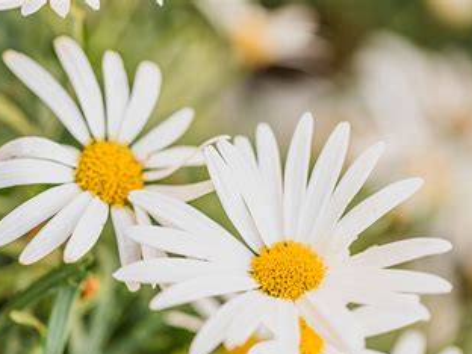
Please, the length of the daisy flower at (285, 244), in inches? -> 2.0
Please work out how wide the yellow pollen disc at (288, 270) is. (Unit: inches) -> 0.5
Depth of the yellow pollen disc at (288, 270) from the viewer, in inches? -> 9.1
